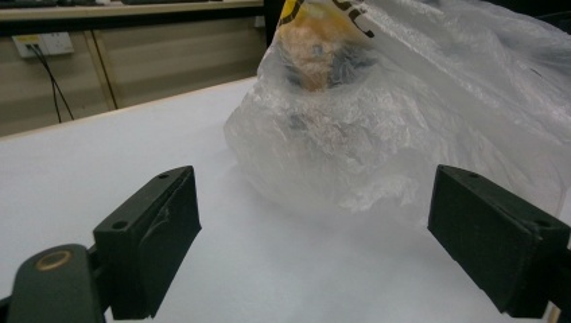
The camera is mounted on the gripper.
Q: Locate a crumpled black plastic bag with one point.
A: I can't see the crumpled black plastic bag here.
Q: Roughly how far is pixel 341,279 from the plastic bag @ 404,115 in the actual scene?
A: roughly 0.119 m
